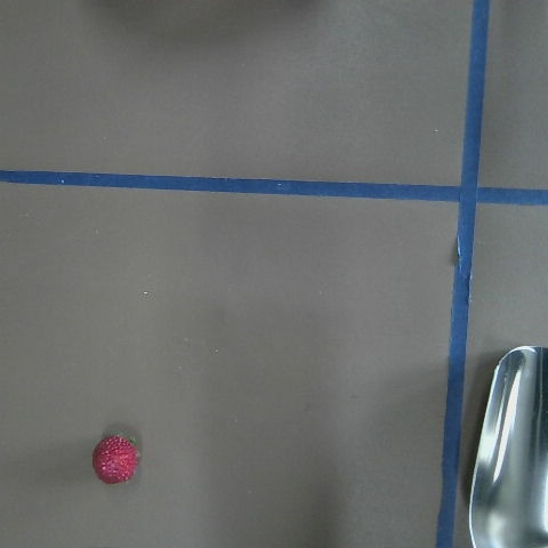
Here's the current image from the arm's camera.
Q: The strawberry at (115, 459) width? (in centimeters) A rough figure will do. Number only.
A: 3
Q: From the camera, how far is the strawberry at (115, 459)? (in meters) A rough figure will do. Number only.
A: 0.36
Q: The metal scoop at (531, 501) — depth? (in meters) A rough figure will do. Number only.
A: 0.31
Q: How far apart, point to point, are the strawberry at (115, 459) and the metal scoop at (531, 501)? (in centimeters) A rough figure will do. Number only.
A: 26
